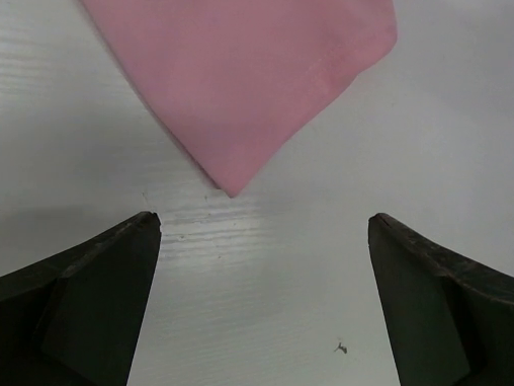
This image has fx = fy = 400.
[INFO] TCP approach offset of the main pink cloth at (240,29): 0.10 metres
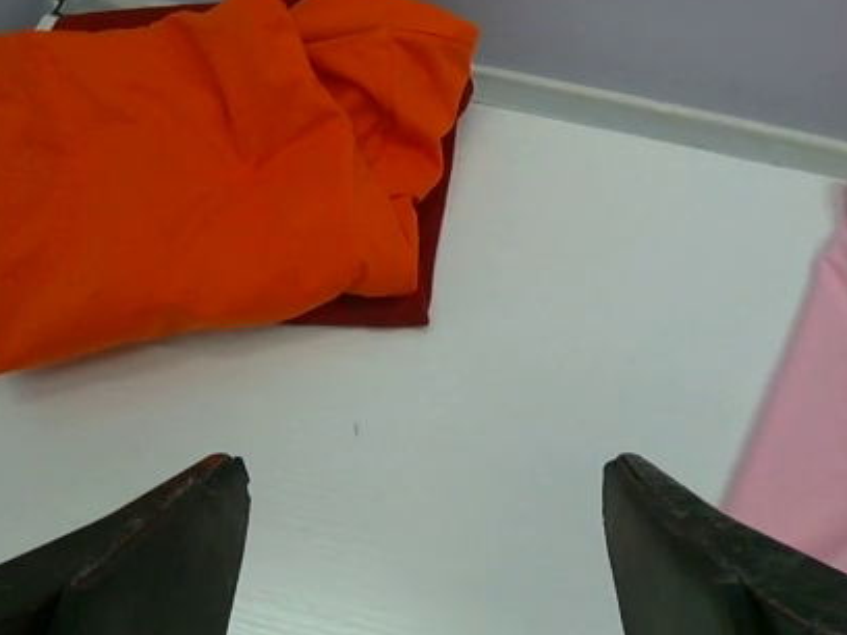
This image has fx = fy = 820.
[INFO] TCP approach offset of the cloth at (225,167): 0.29 metres
